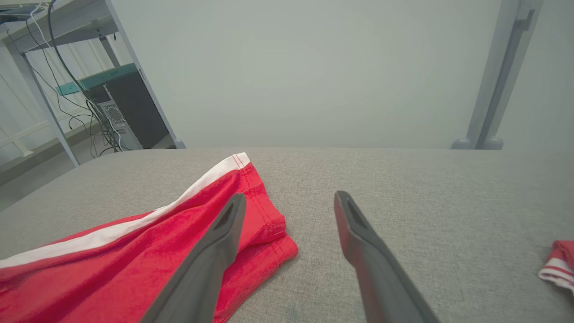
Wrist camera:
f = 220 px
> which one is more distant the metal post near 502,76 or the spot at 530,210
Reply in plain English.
That would be the metal post near 502,76.
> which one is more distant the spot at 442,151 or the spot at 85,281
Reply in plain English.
That would be the spot at 442,151.
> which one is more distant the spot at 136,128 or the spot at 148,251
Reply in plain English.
That would be the spot at 136,128.
